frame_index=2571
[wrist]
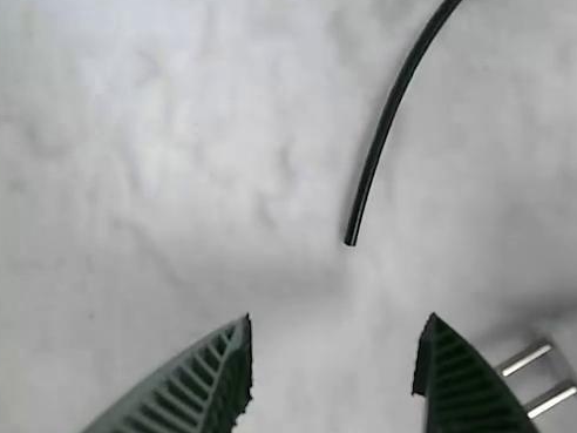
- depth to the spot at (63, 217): 0.143 metres
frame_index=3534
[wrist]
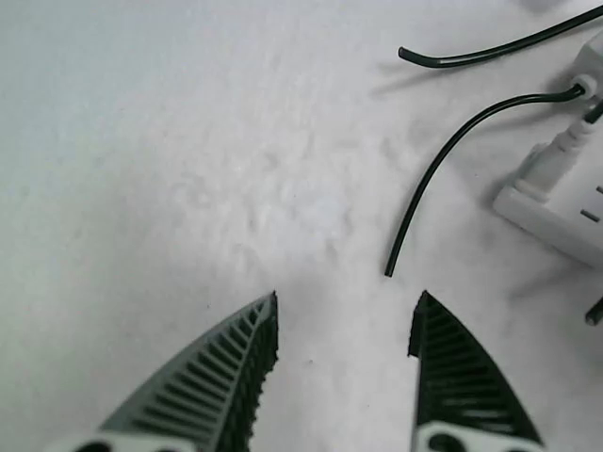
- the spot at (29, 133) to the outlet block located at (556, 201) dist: 0.236 metres
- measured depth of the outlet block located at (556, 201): 0.154 metres
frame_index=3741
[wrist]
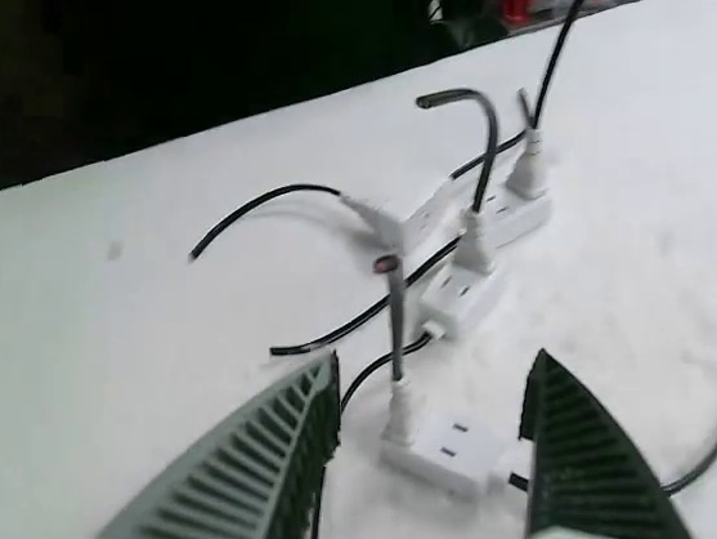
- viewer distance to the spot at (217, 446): 0.100 metres
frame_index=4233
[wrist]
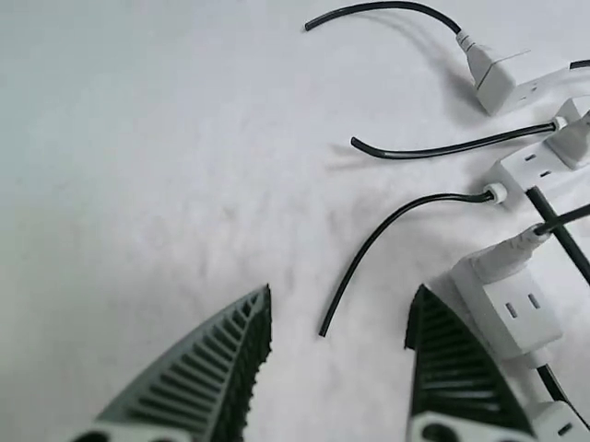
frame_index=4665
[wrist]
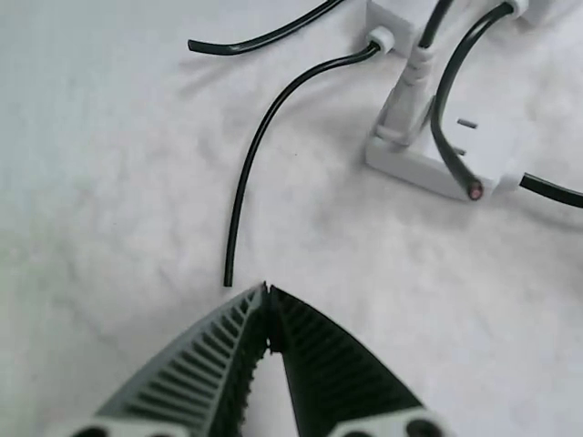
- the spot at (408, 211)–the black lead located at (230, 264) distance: 0.064 metres
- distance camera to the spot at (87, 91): 0.175 metres
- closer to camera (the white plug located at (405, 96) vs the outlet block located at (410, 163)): The white plug
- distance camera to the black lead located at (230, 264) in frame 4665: 0.143 metres
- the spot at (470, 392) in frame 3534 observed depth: 0.086 metres
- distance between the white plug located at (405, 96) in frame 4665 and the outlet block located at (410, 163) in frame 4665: 0.028 metres
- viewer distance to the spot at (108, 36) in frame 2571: 0.140 metres
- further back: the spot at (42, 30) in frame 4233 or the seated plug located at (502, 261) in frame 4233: The spot at (42, 30) in frame 4233
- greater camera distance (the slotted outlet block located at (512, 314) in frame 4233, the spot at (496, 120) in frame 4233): The spot at (496, 120) in frame 4233
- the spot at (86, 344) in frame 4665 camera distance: 0.145 metres
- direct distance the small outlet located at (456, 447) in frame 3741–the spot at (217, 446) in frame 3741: 0.157 metres
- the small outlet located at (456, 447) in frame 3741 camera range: 0.238 metres
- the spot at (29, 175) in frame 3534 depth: 0.206 metres
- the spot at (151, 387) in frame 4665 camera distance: 0.086 metres
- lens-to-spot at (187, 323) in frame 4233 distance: 0.183 metres
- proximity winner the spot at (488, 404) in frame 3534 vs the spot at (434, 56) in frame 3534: The spot at (488, 404) in frame 3534
